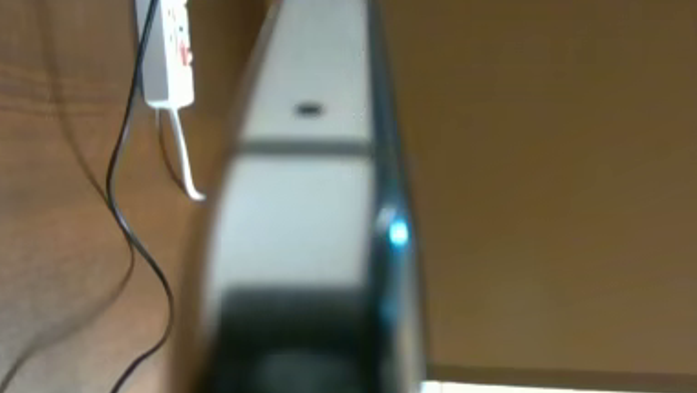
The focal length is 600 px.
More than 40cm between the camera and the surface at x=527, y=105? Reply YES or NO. YES.
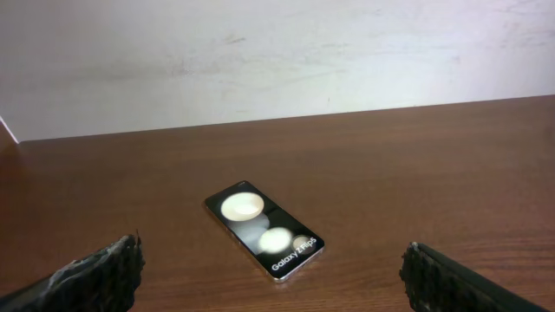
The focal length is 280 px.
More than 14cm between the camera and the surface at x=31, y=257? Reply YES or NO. YES.
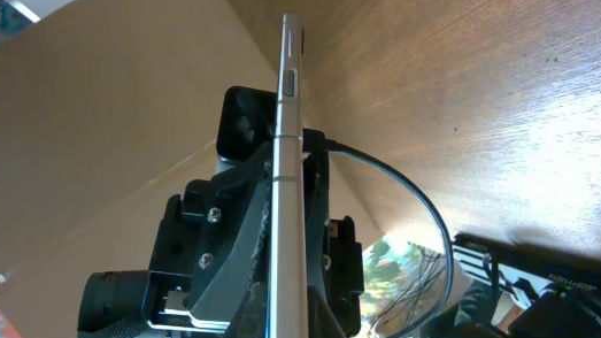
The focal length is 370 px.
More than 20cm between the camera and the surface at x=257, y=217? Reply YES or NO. NO.
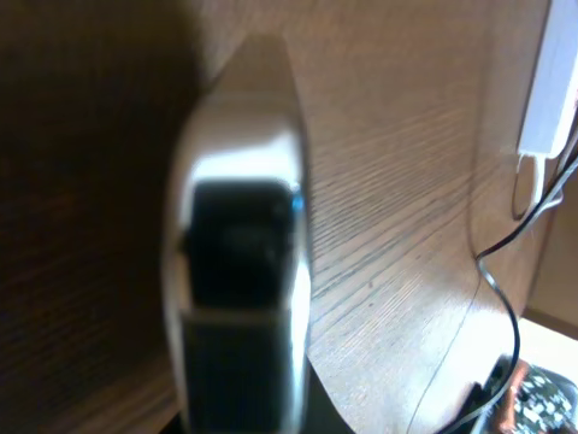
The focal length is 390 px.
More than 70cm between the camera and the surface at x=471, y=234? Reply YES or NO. NO.
